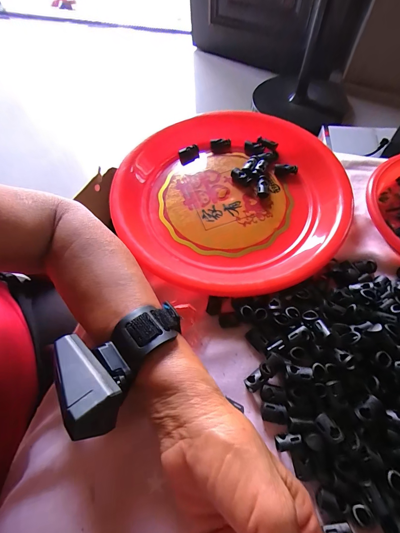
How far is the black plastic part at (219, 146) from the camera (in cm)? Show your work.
Opposite edges: (210, 146), (231, 146)
Real size ≈ 2.8 cm
Size in pixels = 231 - 210 = 21 px
Focal length ≈ 270 px
Distance from the camera = focal length · real size / size in pixels = 270 · 2.8 / 21 = 36.0 cm
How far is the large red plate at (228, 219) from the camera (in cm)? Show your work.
Opposite edges: (110, 204), (354, 204)
Real size ≈ 28.1 cm
Size in pixels = 354 - 110 = 244 px
Distance from the camera = focal length · real size / size in pixels = 270 · 28.1 / 244 = 31.1 cm
